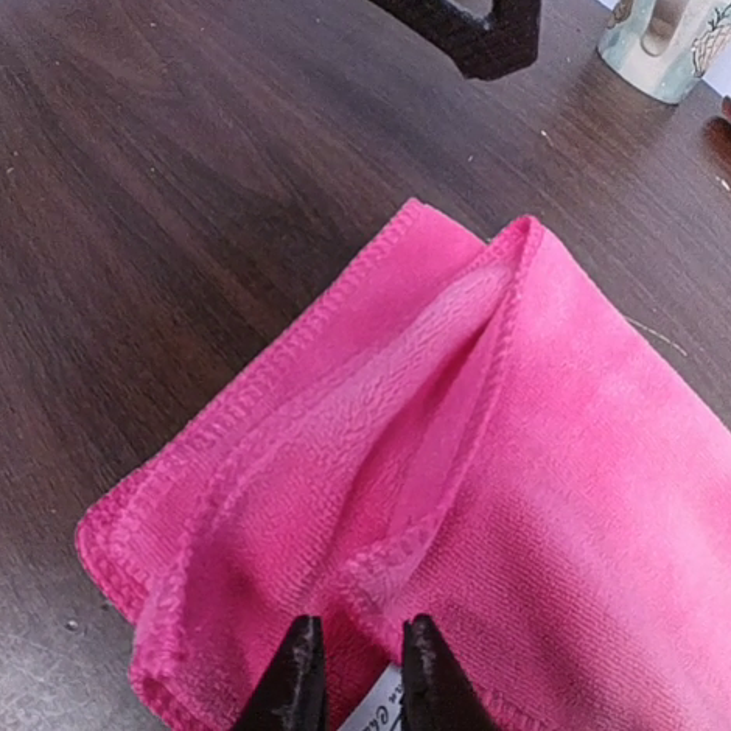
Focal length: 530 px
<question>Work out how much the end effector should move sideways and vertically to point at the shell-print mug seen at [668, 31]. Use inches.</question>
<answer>right by 7.5 / up by 6.8</answer>
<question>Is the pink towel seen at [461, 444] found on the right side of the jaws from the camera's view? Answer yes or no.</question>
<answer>Yes.</answer>
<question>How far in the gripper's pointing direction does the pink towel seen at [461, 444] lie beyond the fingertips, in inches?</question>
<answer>1.3</answer>
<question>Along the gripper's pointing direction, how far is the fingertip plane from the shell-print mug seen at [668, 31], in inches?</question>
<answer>9.5</answer>
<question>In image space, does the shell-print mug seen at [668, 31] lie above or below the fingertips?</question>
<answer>Above.</answer>
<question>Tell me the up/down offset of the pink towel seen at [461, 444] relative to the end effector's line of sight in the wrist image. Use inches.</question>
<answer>up by 0.9</answer>
